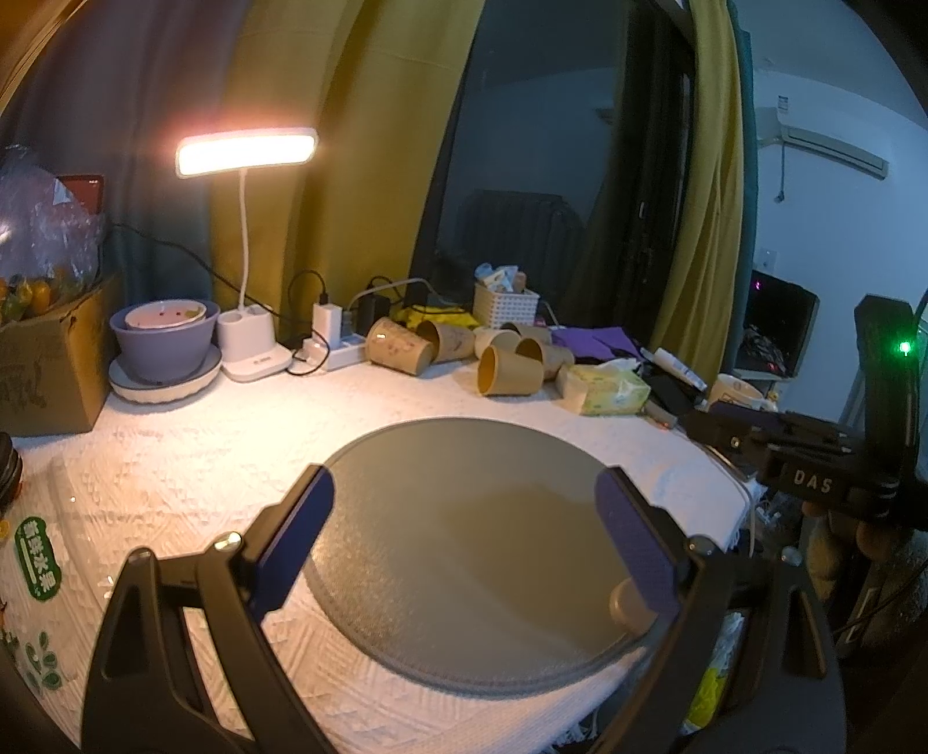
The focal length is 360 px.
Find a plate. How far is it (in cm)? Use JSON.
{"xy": [191, 310], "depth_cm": 38.6}
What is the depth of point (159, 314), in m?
0.360
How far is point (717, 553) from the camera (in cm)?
6.3
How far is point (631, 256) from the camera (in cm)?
106.6
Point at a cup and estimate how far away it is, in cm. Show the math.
Location: (394, 347)
Endpoints: (389, 367), (409, 330)
Span in the image = sqrt((409 - 389)^2 + (367 - 330)^2) = 42 px
Actual span ≈ 6.2 cm
Distance from the camera = focal length * actual span / span in the image = 360 * 6.2 / 42 = 53.1 cm
